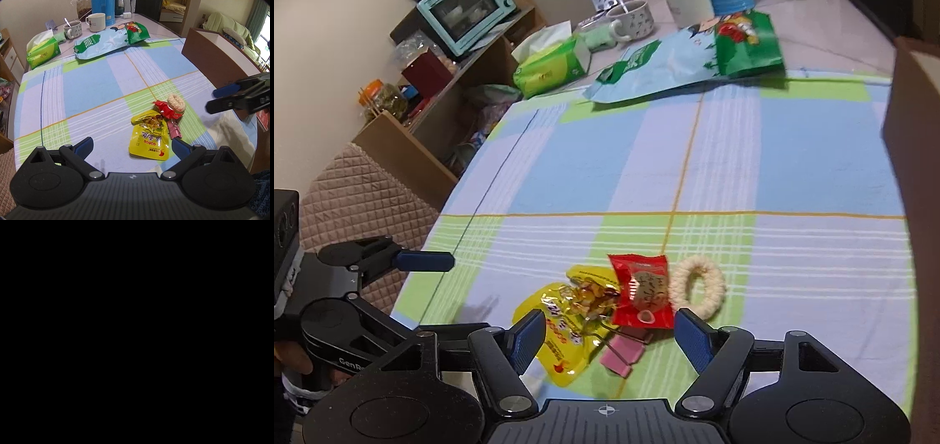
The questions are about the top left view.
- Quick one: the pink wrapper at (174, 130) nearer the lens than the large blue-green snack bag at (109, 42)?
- yes
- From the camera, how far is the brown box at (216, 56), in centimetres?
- about 30.4 cm
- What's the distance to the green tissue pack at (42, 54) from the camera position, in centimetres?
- about 34.4 cm
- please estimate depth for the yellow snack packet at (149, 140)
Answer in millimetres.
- about 235 mm
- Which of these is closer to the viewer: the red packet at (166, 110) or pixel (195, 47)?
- the red packet at (166, 110)
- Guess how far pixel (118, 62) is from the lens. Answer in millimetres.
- about 376 mm
